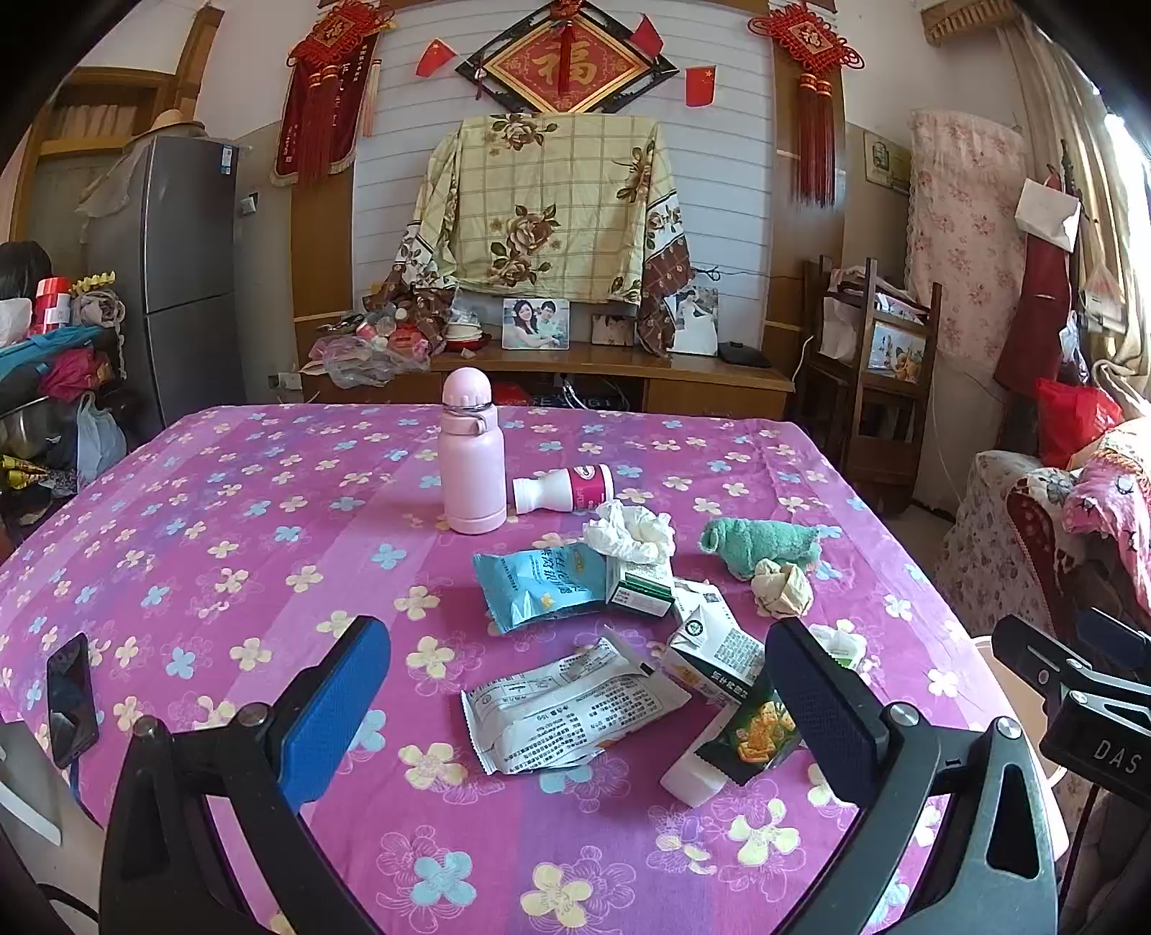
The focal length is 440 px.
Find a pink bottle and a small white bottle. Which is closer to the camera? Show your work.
Pink bottle: pixel (473, 482), depth ≈ 43.0 cm
Small white bottle: pixel (569, 488), depth ≈ 48.0 cm
Depths: 43.0 < 48.0
Answer: pink bottle
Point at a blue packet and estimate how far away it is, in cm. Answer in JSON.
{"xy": [561, 582], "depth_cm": 35.1}
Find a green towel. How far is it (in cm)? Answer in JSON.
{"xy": [741, 544], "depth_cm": 38.2}
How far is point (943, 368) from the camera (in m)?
1.202
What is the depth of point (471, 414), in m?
0.402
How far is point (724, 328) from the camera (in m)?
1.662
